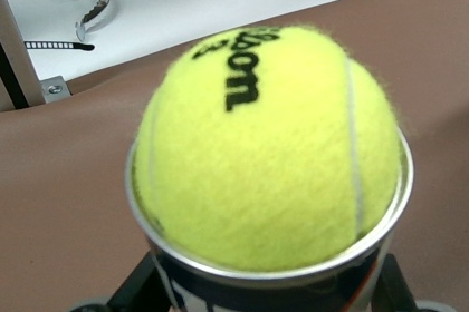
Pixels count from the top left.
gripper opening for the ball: 6.2cm.
